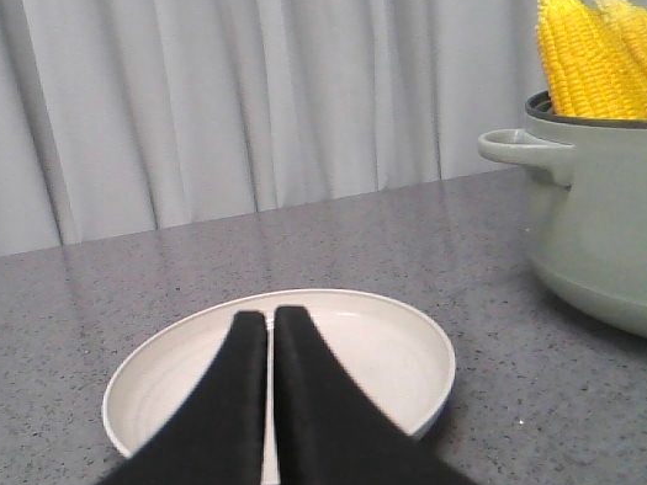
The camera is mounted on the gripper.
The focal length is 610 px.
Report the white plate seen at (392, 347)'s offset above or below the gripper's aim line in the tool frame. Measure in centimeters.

15 centimeters down.

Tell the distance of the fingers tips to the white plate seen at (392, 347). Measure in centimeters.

28 centimeters.

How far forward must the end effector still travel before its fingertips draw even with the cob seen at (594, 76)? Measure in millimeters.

280 millimeters.

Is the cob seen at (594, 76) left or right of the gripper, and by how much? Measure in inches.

8 inches to the right.

